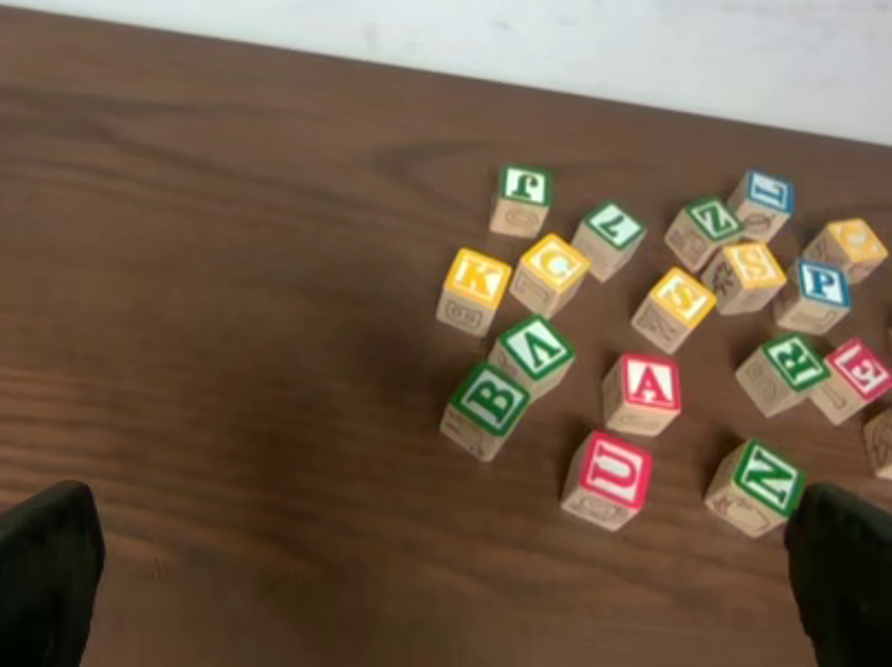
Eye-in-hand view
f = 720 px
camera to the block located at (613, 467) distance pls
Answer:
32.7 cm, roughly.
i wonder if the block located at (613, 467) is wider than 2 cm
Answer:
Yes.
